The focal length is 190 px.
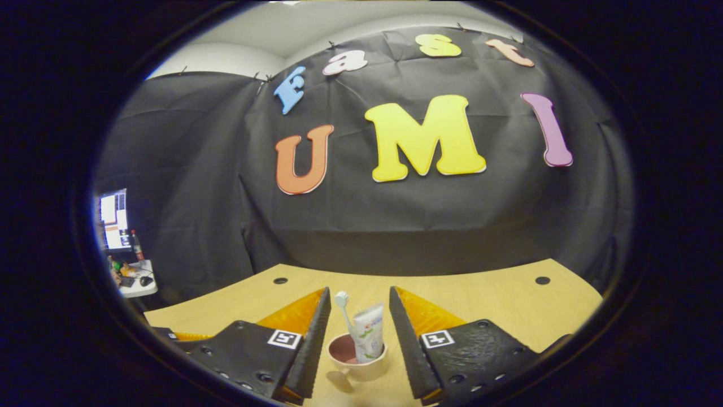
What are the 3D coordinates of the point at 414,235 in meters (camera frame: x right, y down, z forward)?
(0.151, 0.093, 0.520)

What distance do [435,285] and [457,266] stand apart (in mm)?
99

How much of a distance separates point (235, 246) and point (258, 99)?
1.066 metres

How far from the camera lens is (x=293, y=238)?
0.683 metres

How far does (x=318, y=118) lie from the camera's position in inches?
27.01

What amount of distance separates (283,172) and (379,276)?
62.6 cm

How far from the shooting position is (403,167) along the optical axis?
21.46 inches

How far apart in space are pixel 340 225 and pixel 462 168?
1.459ft

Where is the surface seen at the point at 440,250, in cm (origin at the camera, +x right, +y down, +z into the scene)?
(23.1, 14.5, 49.5)

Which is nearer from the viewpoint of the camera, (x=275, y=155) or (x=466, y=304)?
(x=466, y=304)

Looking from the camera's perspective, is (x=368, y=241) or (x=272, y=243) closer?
(x=368, y=241)

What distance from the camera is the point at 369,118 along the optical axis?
0.582m

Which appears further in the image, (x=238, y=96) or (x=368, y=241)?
(x=238, y=96)

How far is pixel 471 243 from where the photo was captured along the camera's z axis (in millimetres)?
456

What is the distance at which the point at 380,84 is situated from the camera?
0.552 m

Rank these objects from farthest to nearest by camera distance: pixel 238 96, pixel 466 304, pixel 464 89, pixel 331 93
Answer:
pixel 238 96 > pixel 331 93 > pixel 464 89 > pixel 466 304

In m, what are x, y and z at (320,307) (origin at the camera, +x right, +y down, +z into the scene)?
(-0.031, 0.081, 0.109)

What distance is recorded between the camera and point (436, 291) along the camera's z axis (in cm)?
41.9

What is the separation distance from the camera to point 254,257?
2.615ft

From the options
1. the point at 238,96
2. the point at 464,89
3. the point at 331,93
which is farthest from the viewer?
the point at 238,96

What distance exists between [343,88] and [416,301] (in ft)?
2.791

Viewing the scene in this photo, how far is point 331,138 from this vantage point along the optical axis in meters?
0.656

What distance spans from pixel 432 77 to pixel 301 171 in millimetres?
683
